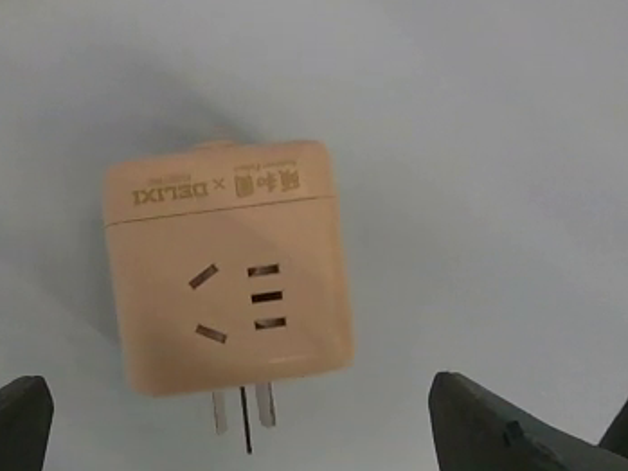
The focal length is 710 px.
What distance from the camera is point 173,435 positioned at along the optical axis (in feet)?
0.70

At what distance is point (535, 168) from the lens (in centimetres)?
24.2

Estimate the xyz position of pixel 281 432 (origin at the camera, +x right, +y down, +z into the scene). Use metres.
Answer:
(-0.010, 0.063, 0.220)

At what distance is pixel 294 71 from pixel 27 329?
0.380 ft

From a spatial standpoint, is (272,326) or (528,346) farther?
(528,346)

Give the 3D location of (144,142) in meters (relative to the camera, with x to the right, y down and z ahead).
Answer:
(-0.053, -0.028, 0.218)

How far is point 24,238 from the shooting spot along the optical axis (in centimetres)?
20.9

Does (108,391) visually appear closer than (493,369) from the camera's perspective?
Yes

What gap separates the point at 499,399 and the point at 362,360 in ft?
0.33

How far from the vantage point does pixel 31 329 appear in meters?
0.21

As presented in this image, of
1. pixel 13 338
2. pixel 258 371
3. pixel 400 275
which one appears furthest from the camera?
pixel 400 275

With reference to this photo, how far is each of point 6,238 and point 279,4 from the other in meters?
0.11

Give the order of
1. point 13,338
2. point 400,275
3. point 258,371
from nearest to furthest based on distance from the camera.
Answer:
point 258,371
point 13,338
point 400,275

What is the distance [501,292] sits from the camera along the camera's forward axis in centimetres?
23.7

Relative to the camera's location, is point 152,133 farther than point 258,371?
Yes

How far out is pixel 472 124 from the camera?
0.782 feet

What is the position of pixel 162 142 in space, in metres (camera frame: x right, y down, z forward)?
(-0.047, -0.028, 0.219)

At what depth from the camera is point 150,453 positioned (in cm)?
21.2

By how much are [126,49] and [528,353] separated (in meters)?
0.16

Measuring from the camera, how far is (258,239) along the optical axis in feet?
0.53

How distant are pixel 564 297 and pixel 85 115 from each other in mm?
166

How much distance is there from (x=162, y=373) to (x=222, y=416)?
0.200 ft

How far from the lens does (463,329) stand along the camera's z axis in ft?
0.77
